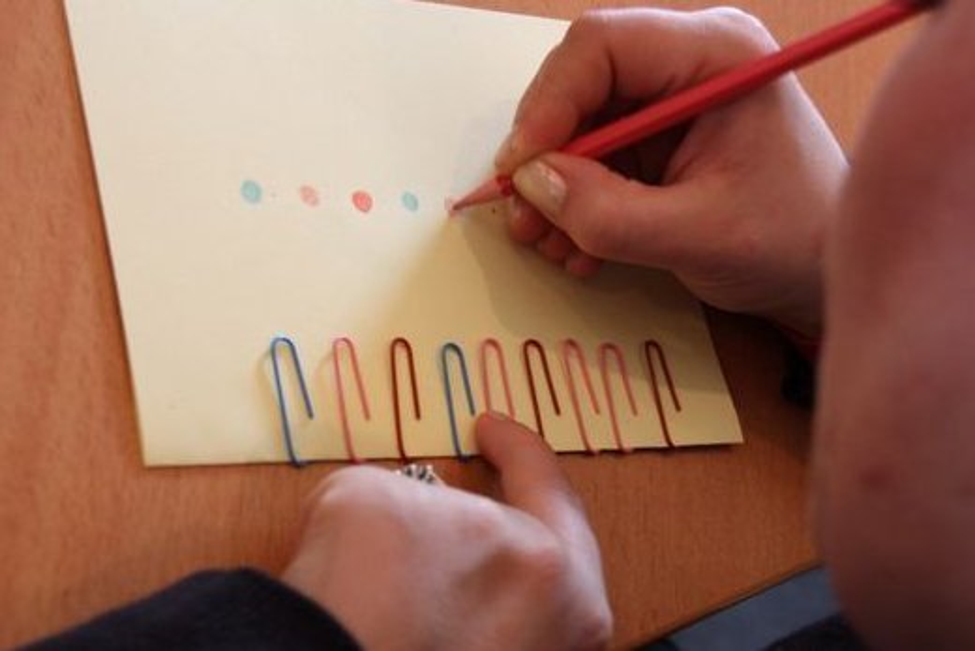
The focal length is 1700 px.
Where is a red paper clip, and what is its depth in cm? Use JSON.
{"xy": [342, 393], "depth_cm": 61.1}
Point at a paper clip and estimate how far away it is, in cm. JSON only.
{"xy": [282, 394], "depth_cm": 60.0}
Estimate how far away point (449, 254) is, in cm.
66.3
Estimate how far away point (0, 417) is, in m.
0.56
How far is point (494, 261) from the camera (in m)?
0.67
